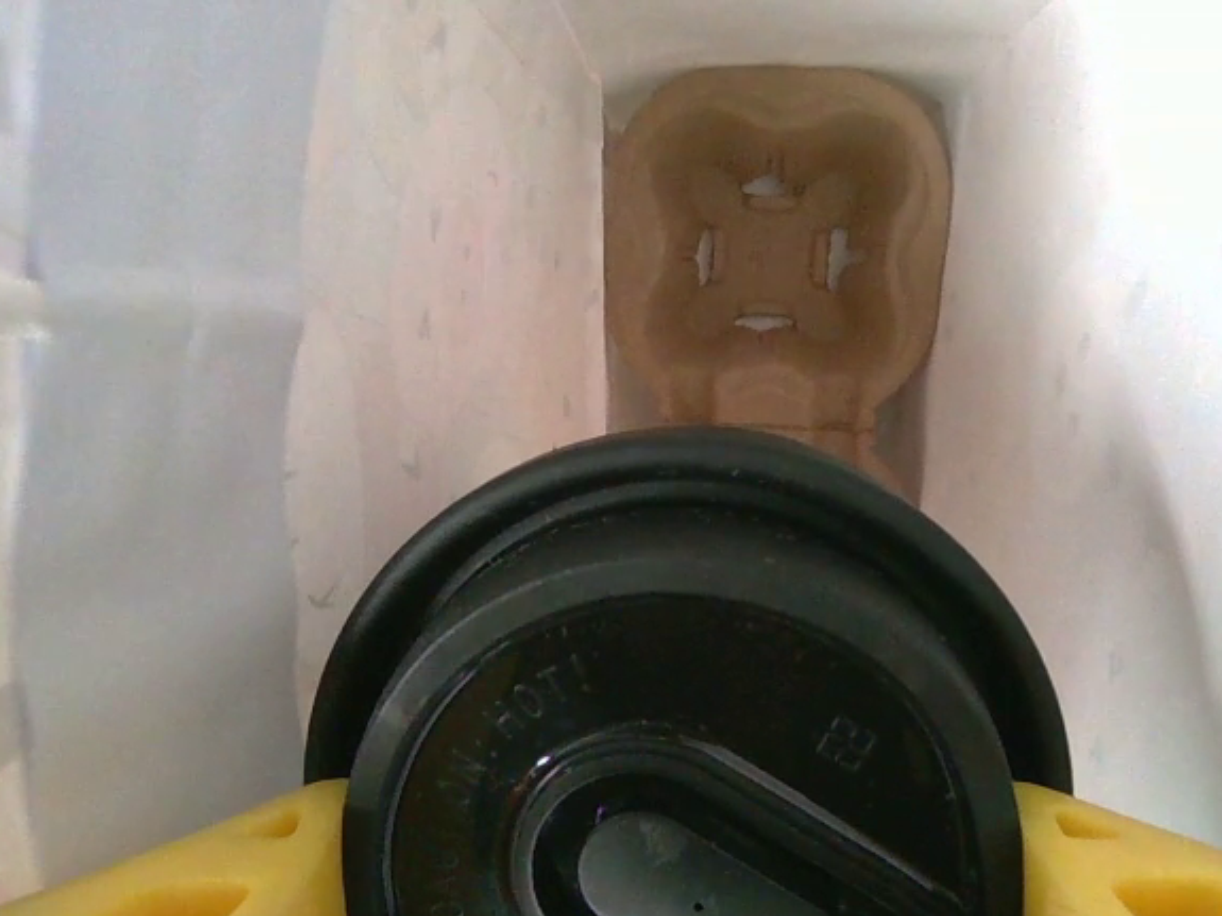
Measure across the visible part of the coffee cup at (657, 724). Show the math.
Physical span: about 8.4 cm
Opposite edges: (311, 724), (1061, 724)
Span in pixels = 1061 - 311 = 750 px
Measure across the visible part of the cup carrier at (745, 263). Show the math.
Physical span: about 10.8 cm
Opposite edges: (604, 246), (940, 288)
Span in pixels = sqrt((940 - 604)^2 + (288 - 246)^2) = 339 px
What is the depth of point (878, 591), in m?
0.082
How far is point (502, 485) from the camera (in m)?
0.090
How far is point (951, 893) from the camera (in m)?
0.079
